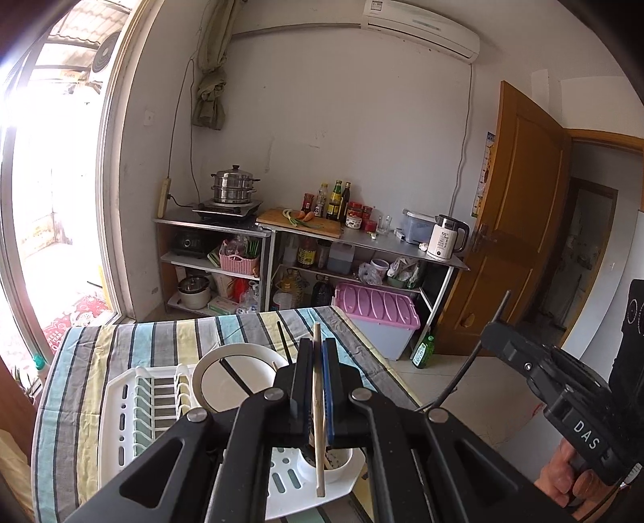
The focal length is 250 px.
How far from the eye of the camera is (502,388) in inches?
53.32

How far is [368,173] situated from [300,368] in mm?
1608

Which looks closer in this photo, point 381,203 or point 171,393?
point 171,393

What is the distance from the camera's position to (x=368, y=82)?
47.94 inches

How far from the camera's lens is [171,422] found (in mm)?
288

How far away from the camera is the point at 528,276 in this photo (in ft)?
4.361

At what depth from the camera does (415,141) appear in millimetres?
1356

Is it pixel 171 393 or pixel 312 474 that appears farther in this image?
pixel 171 393

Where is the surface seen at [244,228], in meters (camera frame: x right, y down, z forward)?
(-0.382, -0.274, 1.210)

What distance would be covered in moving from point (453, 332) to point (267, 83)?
2.158 m

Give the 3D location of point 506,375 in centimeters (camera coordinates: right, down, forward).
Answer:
(153.4, 76.4, 148.6)

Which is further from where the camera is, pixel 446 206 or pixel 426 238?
pixel 446 206

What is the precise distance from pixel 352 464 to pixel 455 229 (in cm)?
124.1

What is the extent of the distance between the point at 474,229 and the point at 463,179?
45.0cm

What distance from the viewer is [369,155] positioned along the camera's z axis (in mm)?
1436

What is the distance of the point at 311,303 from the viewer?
1.789 m

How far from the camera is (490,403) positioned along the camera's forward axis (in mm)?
1229

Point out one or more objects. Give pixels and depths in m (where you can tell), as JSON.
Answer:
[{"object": "white utensil cup", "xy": [342, 471], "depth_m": 0.247}, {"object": "pink-lidded box", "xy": [374, 306], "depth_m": 1.482}, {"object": "white bowl", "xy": [218, 389], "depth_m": 0.311}, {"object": "striped tablecloth", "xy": [81, 362]}, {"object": "white drying rack", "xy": [121, 423]}, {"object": "table stand metal shelves", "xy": [362, 241], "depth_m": 1.271}]
